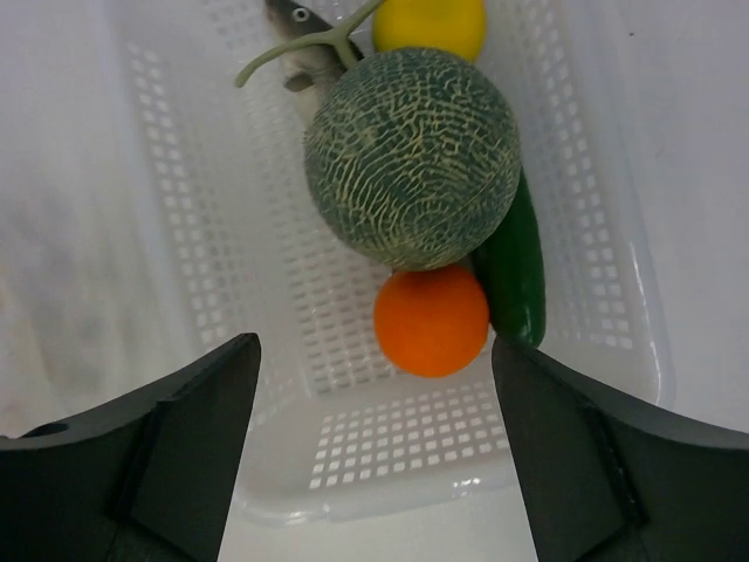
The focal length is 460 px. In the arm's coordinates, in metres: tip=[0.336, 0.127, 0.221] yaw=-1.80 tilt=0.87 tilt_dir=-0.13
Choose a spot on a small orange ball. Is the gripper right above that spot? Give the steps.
Small orange ball: pixel (431, 320)
Where the gripper would land: (402, 318)
Error right in the picture ≈ 0.017 m
Error up in the picture ≈ 0.000 m
Picture right, in the arm's axes = (cos(yaw), sin(yaw)) = (cos(-1.80), sin(-1.80)) = (-0.227, -0.974)
Picture up, in the arm's axes = (-sin(yaw), cos(yaw)) = (0.974, -0.227)
Move = error right × picture right + error up × picture up = 0.017 × (-0.227, -0.974) + 0.000 × (0.974, -0.227) = (-0.004, -0.017) m
Goal = tip + move = (0.336, 0.127) + (-0.004, -0.017) = (0.332, 0.110) m
Length of the move = √((-0.004)² + (-0.017)²) = 0.017 m
Lined up (within 0.02 m)? 0.017 < 0.02, so yes
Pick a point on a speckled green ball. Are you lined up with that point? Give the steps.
Speckled green ball: pixel (412, 156)
Where the gripper would land: (402, 318)
Error right in the picture ≈ 0.010 m
Error up in the picture ≈ 0.077 m
Picture right, in the arm's axes = (cos(yaw), sin(yaw)) = (cos(-1.80), sin(-1.80)) = (-0.227, -0.974)
Picture up, in the arm's axes = (-sin(yaw), cos(yaw)) = (0.974, -0.227)
Move = error right × picture right + error up × picture up = 0.010 × (-0.227, -0.974) + 0.077 × (0.974, -0.227) = (0.073, -0.027) m
Goal = tip + move = (0.336, 0.127) + (0.073, -0.027) = (0.409, 0.100) m
Length of the move = √(0.073² + (-0.027)²) = 0.078 m
Lined up (within 0.02 m)? 0.078 ≥ 0.02, so no
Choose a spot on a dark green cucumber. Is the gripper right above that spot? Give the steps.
Dark green cucumber: pixel (521, 275)
Where the gripper would land: (402, 318)
Error right in the picture ≈ 0.074 m
Error up in the picture ≈ 0.026 m
Picture right, in the arm's axes = (cos(yaw), sin(yaw)) = (cos(-1.80), sin(-1.80)) = (-0.227, -0.974)
Picture up, in the arm's axes = (-sin(yaw), cos(yaw)) = (0.974, -0.227)
Move = error right × picture right + error up × picture up = 0.074 × (-0.227, -0.974) + 0.026 × (0.974, -0.227) = (0.009, -0.078) m
Goal = tip + move = (0.336, 0.127) + (0.009, -0.078) = (0.345, 0.049) m
Length of the move = √(0.009² + (-0.078)²) = 0.079 m
Lined up (within 0.02 m)? 0.079 ≥ 0.02, so no
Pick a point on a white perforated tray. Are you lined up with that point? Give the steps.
White perforated tray: pixel (176, 234)
Where the gripper would land: (402, 318)
Error right in the picture ≈ -0.131 m
Error up in the picture ≈ 0.051 m
Picture right, in the arm's axes = (cos(yaw), sin(yaw)) = (cos(-1.80), sin(-1.80)) = (-0.227, -0.974)
Picture up, in the arm's axes = (-sin(yaw), cos(yaw)) = (0.974, -0.227)
Move = error right × picture right + error up × picture up = -0.131 × (-0.227, -0.974) + 0.051 × (0.974, -0.227) = (0.079, 0.116) m
Goal = tip + move = (0.336, 0.127) + (0.079, 0.116) = (0.415, 0.243) m
Length of the move = √(0.079² + 0.116²) = 0.140 m
Lined up (within 0.02 m)? 0.140 ≥ 0.02, so no
